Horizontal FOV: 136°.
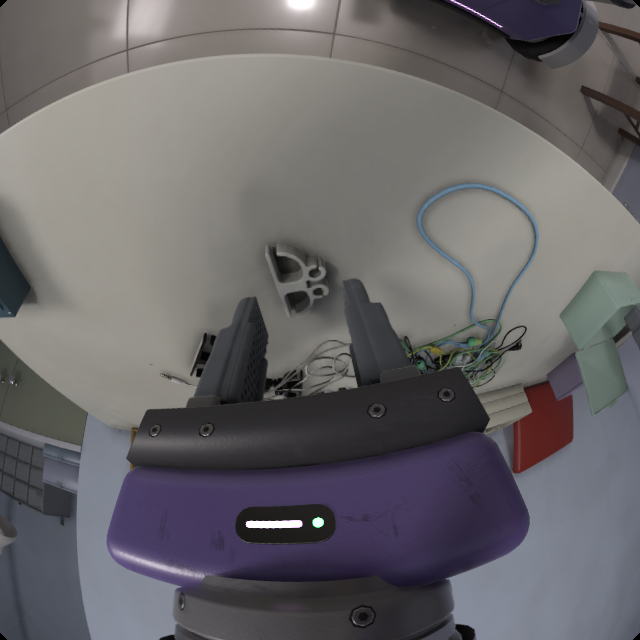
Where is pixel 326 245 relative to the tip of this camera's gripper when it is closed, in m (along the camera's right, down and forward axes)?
(0.013, -0.039, 0.005)

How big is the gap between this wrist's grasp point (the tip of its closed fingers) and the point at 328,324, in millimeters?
71

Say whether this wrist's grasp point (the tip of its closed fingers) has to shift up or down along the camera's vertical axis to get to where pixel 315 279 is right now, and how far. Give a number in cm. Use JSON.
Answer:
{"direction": "up", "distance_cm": 1.9}

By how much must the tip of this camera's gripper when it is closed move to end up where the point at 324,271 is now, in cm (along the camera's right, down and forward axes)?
(1.2, -2.3, 0.8)

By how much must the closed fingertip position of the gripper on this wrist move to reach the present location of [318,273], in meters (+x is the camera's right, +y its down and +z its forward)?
(0.009, -0.023, 0.013)

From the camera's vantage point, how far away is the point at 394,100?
0.09 m

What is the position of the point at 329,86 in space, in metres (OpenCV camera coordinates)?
(0.004, -0.101, 0.086)

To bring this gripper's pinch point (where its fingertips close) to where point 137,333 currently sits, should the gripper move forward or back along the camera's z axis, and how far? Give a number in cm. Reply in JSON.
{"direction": "forward", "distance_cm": 4.8}

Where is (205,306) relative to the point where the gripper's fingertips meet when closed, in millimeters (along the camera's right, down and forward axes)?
(-75, -4, 34)

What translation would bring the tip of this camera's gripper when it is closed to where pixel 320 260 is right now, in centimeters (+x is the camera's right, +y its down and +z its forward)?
(1.0, -3.0, 0.9)

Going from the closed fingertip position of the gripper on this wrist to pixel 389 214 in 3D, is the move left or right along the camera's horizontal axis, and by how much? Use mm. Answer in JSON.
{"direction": "right", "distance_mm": 50}

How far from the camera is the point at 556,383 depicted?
46.7 centimetres

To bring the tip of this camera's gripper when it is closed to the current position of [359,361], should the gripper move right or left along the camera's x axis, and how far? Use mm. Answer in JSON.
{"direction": "right", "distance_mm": 23}

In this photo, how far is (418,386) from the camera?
2.49 inches

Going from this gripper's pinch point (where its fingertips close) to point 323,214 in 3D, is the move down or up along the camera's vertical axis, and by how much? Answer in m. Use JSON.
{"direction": "up", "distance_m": 0.052}

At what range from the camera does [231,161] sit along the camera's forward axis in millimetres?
109

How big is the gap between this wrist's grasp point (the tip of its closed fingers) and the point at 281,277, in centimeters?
3.0
